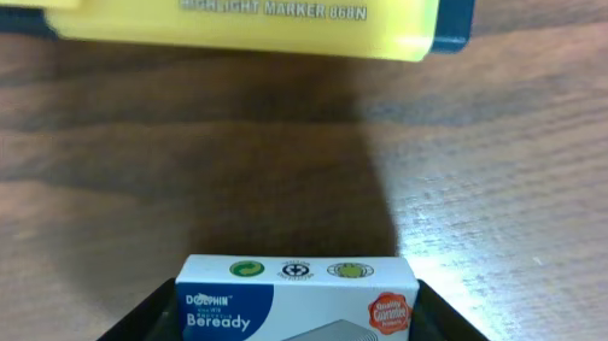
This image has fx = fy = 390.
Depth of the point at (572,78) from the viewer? 9.3 cm.
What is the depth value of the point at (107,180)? 9.4 cm.
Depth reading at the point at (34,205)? 9.5 cm.
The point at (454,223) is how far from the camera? 10.1 cm.
